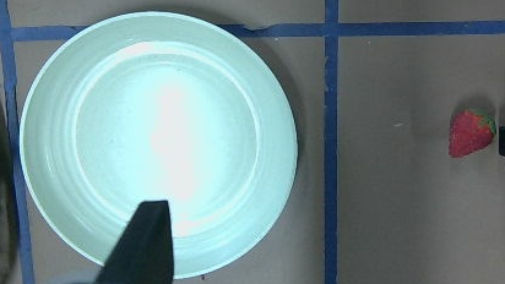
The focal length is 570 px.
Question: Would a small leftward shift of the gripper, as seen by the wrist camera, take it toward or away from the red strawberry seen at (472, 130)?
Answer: Away from

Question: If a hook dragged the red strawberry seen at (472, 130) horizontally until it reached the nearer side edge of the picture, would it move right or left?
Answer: Right

